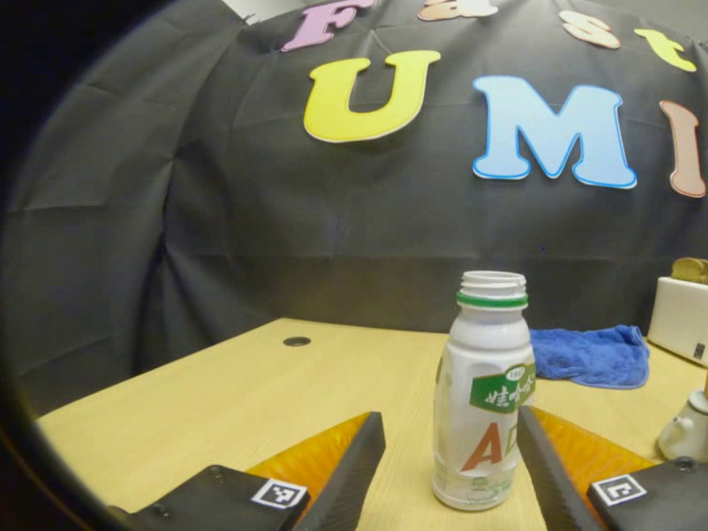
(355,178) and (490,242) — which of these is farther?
(355,178)

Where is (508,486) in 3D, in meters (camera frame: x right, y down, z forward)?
(0.093, 0.179, 0.137)

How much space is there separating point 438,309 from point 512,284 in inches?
19.17

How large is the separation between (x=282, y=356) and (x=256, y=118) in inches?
26.62

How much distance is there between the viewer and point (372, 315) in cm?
65.9

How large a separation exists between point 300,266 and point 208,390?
0.392m

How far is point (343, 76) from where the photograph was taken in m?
0.646

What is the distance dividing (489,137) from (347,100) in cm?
35.1

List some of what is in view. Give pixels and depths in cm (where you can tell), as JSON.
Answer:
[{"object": "small white teapot", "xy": [692, 428]}, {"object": "wooden table", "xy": [234, 402], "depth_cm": 34.6}]

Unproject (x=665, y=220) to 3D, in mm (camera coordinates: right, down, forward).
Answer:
(690, -143, 406)

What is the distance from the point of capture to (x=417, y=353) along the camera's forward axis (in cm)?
51.6

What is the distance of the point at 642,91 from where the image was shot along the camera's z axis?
0.387 metres

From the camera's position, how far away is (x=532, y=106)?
50.6cm

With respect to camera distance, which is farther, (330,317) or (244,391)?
(330,317)

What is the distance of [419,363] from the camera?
0.467 m

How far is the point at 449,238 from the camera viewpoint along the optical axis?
587 mm

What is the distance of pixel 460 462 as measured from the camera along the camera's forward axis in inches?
5.35

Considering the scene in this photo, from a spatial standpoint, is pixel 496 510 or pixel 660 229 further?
pixel 660 229
